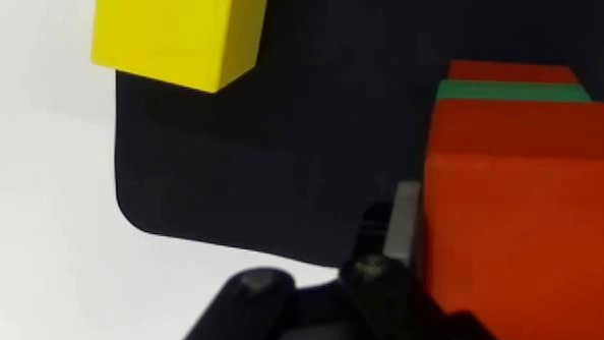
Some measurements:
distance from camera to the red cube at pixel (549, 261)	15.0 cm
distance from camera to the surface at (559, 246)	14.8 cm
distance from camera to the surface at (97, 6)	27.6 cm
